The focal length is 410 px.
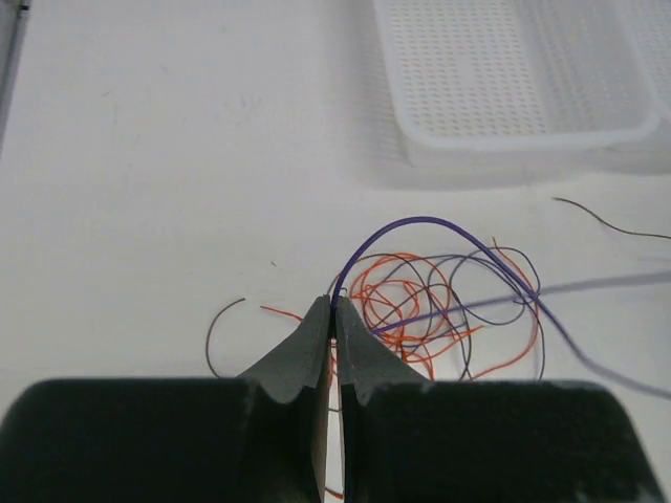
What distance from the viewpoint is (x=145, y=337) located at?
0.395 m

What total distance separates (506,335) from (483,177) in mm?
184

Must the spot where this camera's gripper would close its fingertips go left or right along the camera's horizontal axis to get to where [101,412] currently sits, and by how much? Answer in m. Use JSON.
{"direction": "left", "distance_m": 0.017}

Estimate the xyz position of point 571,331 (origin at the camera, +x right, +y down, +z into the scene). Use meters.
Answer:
(0.246, 0.078, 0.429)

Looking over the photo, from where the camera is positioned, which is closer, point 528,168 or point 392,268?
point 392,268

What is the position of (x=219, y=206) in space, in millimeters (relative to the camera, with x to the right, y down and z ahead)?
(-128, -55, 444)

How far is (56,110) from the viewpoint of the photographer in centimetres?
46.8

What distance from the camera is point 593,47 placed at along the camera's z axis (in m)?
0.458

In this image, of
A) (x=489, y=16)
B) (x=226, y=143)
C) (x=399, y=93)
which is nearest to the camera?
(x=399, y=93)

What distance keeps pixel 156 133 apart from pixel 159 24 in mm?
163

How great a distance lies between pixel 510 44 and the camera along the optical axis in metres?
0.542

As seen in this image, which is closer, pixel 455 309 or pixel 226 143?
pixel 455 309

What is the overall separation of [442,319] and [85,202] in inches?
15.58

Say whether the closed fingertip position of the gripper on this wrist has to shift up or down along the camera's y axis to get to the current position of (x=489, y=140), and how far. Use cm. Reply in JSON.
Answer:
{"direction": "up", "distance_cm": 12.4}

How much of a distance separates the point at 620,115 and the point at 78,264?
1.904 feet

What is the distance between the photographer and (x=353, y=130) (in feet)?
1.598

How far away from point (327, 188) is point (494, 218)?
192mm

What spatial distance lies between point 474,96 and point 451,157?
10.0 cm

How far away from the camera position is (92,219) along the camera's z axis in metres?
0.429

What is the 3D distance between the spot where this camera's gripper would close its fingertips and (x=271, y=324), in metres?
0.271

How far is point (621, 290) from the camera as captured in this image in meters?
0.448

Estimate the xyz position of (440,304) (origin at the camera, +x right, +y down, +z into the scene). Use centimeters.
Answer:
(10.5, 4.8, 42.2)

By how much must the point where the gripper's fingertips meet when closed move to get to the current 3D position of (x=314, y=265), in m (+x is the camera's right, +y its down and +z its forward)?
(-0.023, -0.009, 0.281)

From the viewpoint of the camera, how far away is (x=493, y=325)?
424 mm

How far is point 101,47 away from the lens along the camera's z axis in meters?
0.500

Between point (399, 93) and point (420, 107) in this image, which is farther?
point (420, 107)

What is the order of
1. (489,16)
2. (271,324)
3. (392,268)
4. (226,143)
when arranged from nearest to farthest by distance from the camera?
(271,324), (392,268), (226,143), (489,16)
